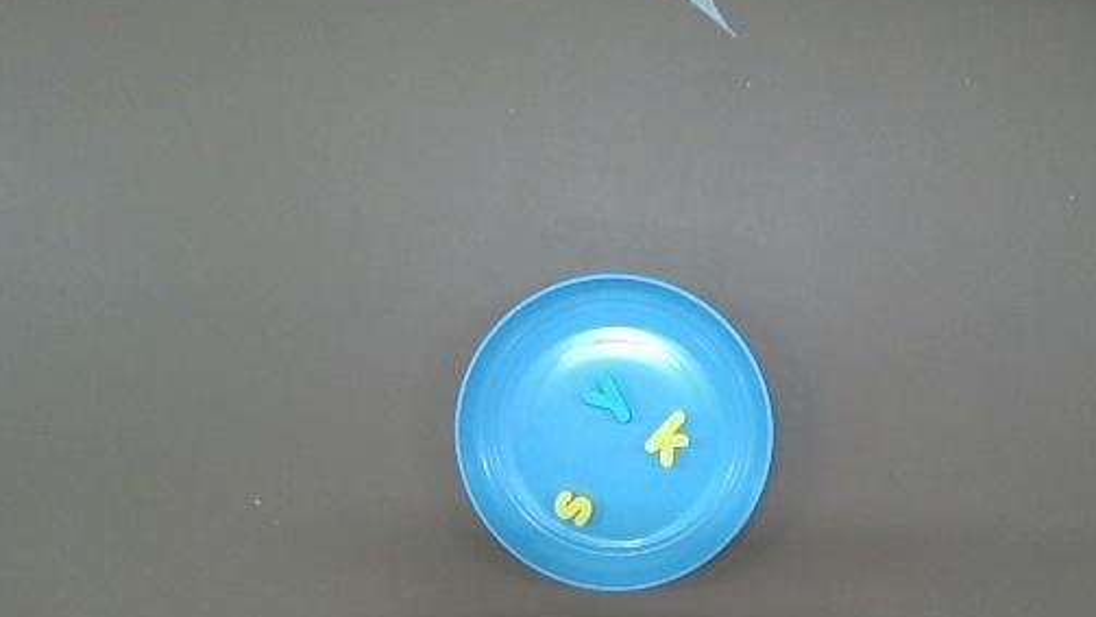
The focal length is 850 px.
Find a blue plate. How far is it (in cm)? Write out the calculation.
Position in the image: (613, 410)
Edges: (456, 432), (772, 432)
Size in pixels = 772 - 456 = 316 px
Real size ≈ 19.6 cm
Distance = focal length × real size / size in pixels = 850 × 19.6 / 316 = 52.7 cm
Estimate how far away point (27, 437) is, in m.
0.551
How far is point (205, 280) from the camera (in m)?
0.540
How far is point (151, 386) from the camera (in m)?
0.547
